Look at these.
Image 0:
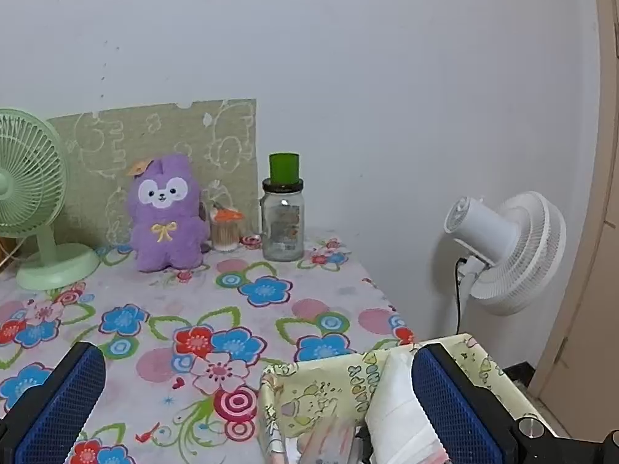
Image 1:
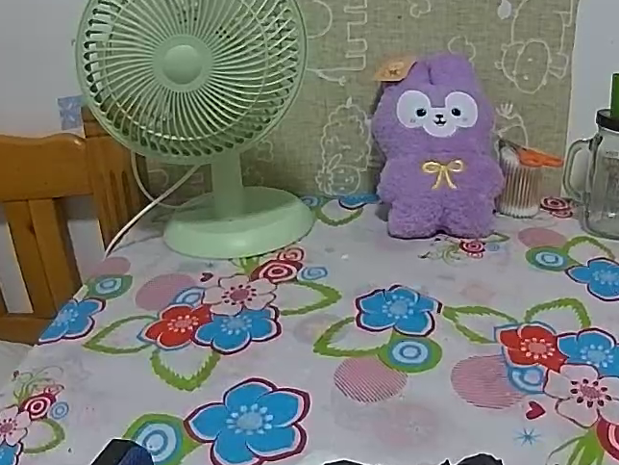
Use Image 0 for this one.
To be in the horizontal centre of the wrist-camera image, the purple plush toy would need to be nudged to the right.
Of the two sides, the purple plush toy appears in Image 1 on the right.
